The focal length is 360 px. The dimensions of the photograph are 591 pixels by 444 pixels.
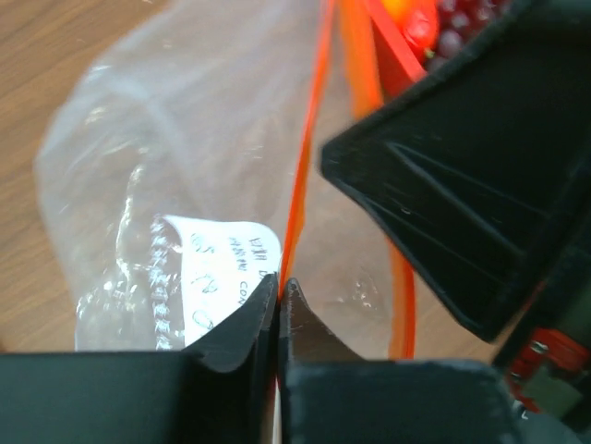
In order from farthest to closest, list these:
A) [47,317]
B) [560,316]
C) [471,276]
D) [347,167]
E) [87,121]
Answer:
[87,121] > [47,317] > [347,167] > [471,276] > [560,316]

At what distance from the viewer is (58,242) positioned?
31.3 cm

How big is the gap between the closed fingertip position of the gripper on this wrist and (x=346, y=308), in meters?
0.189

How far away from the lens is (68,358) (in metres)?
0.033

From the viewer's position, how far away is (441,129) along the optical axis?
0.084 meters

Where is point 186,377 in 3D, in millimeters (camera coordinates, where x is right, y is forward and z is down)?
(-11, 34, 15)

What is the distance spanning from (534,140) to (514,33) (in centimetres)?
2.0

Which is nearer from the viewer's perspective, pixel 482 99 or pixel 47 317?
pixel 482 99

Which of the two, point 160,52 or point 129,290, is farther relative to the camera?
point 160,52

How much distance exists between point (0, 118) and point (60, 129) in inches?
2.10

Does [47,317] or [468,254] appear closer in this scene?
[468,254]

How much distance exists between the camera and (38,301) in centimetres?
30.6

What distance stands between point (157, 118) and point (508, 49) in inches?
12.76

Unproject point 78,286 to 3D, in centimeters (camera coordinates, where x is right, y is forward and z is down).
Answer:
(-19.3, 31.0, 5.3)

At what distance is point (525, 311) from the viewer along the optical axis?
0.201ft

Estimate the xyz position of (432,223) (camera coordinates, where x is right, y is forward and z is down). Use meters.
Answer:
(0.035, 0.095, 0.000)

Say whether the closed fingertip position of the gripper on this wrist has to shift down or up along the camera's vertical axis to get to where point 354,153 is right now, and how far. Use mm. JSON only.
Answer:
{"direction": "up", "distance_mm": 47}

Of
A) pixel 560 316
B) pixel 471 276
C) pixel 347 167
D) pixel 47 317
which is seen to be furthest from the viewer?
pixel 47 317

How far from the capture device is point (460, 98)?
0.077m

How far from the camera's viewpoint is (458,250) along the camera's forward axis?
89mm

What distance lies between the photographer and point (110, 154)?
0.325 meters

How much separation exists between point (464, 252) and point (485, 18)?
308 millimetres

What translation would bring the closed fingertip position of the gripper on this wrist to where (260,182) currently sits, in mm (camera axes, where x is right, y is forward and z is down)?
(-29, 183, -63)

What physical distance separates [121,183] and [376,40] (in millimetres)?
252

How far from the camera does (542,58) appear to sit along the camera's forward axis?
0.203ft

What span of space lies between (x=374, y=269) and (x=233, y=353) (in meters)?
0.269

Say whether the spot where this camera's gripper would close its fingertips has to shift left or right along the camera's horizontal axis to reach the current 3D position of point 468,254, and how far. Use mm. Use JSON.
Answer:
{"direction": "right", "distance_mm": 49}
